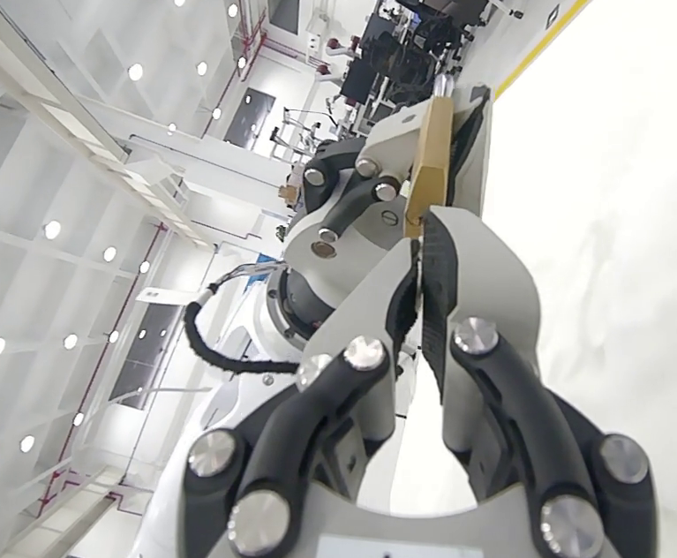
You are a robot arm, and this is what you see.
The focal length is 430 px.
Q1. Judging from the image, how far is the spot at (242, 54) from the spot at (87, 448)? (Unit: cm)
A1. 576.5 cm

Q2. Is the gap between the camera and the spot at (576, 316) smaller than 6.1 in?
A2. no

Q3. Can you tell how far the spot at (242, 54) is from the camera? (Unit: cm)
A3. 597.8 cm

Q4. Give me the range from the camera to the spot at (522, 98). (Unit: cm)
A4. 48.5 cm

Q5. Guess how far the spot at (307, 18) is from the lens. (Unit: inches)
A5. 225.7 in

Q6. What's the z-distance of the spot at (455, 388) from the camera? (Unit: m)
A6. 0.087 m

